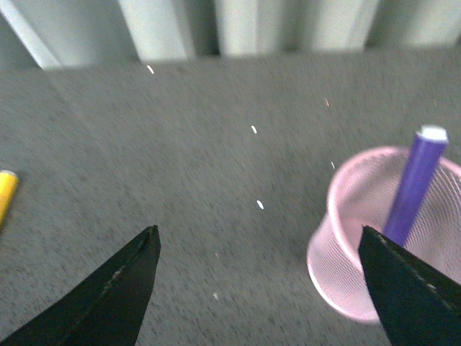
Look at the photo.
Operator: How far across, left or right, is the yellow marker located at 9,179 from the jaws, in centimetres? Answer in a sentence.
Robot: The left/right displacement of the yellow marker located at 9,179 relative to the tool tip is 23.0cm to the left.
Operator: Measured only along the gripper's pointing direction, how far away from the fingertips is the yellow marker located at 9,179, in centimetres? Answer in a sentence.
Robot: The fingertips would come level with the yellow marker located at 9,179 after a forward move of 16.8cm.
